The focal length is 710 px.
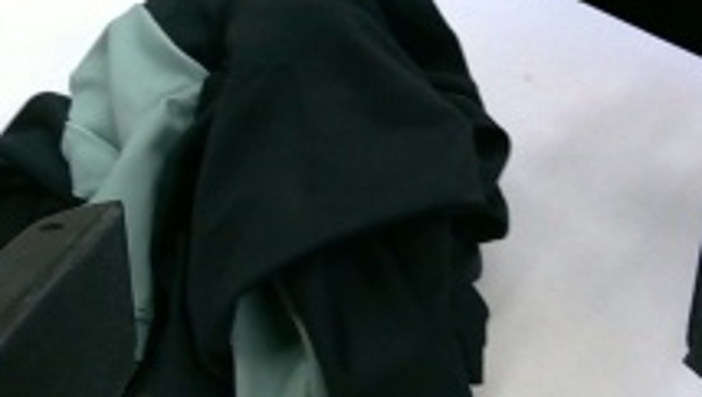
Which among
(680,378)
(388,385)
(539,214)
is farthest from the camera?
(539,214)

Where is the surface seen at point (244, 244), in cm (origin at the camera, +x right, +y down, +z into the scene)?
(-2.7, 1.2, 18.2)

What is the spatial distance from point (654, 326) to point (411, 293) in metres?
0.16

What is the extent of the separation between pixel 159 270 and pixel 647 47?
0.43m

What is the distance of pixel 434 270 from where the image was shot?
198 millimetres

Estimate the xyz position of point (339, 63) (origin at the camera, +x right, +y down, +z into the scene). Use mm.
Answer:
(-3, -38, 202)

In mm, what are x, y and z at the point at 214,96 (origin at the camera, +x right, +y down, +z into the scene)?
(-44, -33, 230)

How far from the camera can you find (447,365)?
193 millimetres

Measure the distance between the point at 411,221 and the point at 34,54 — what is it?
10.18 inches

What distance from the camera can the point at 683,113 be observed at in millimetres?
459

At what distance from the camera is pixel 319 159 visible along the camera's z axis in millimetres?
191

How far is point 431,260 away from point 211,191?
6.3cm

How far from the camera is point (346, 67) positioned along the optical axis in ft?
0.66

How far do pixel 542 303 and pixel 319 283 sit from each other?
0.15m

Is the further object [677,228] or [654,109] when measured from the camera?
[654,109]

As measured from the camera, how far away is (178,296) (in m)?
0.22

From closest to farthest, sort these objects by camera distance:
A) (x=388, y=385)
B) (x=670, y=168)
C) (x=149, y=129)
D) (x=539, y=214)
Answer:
(x=388, y=385) → (x=149, y=129) → (x=539, y=214) → (x=670, y=168)

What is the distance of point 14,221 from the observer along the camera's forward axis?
256 millimetres

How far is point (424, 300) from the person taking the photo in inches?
7.70

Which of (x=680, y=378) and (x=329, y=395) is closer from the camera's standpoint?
(x=329, y=395)

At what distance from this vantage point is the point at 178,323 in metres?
0.21

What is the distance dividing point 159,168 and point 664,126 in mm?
336

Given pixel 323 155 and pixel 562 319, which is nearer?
pixel 323 155
